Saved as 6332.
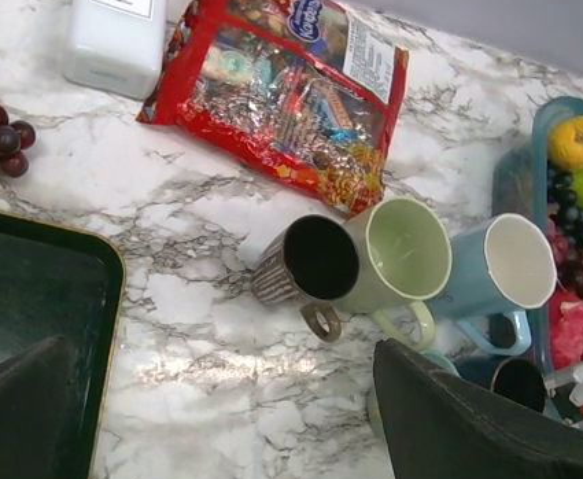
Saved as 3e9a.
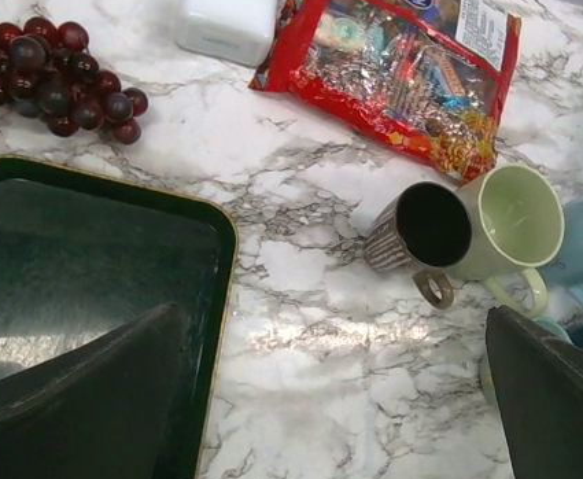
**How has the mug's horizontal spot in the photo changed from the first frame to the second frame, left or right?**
right

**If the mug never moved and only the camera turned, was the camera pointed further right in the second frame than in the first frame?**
no

